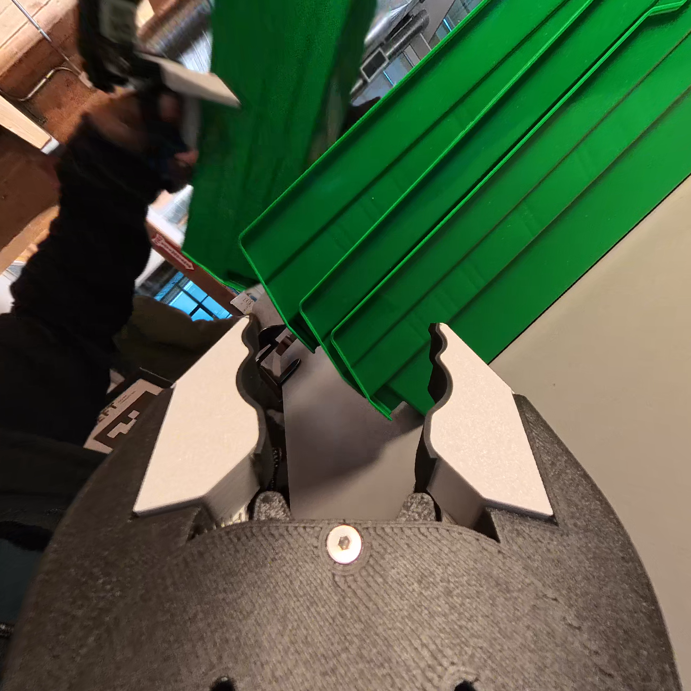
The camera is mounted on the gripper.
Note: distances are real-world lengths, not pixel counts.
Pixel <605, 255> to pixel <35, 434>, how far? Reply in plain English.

The real-world distance between pixel <605, 255> and pixel <35, 434> is approximately 552 mm.

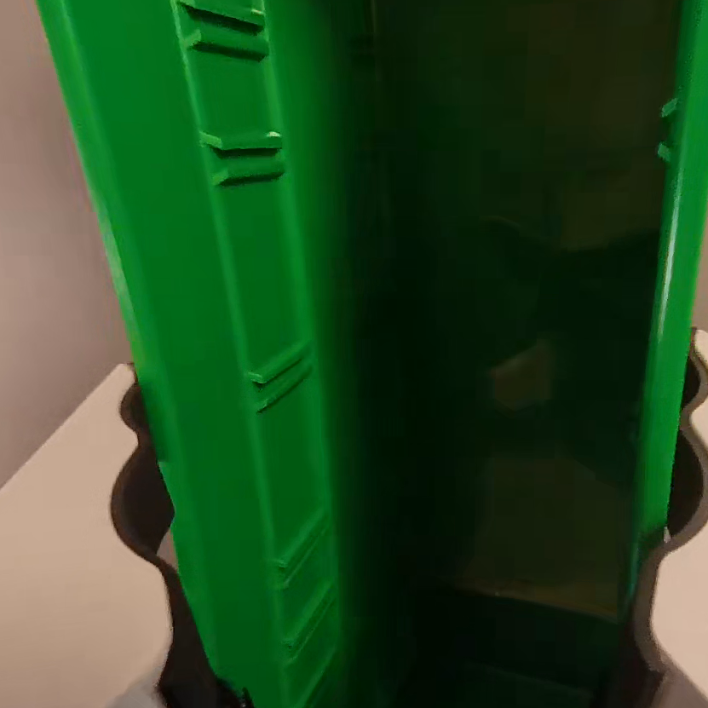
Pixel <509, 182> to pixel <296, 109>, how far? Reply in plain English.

The real-world distance between pixel <509, 182> and pixel <296, 109> is approximately 55 mm.

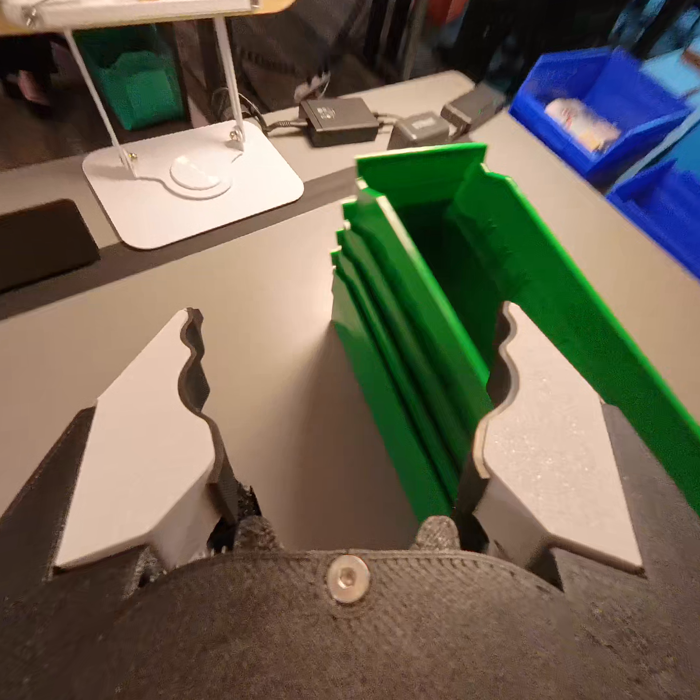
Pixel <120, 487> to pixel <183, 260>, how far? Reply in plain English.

The real-world distance between pixel <120, 487> and pixel <183, 260> is approximately 369 mm.

